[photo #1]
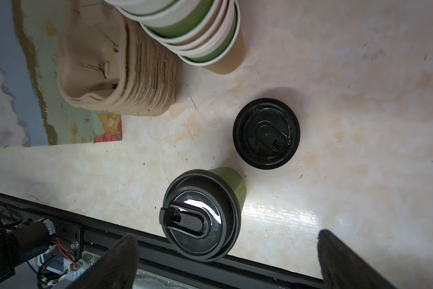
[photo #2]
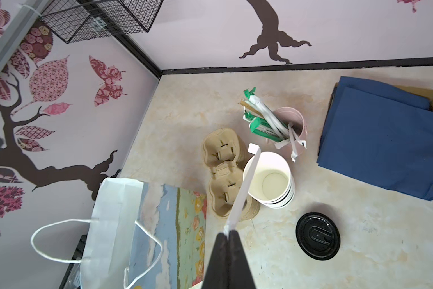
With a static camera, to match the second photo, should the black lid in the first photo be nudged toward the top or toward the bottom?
toward the bottom
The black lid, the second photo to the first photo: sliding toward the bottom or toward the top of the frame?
toward the top
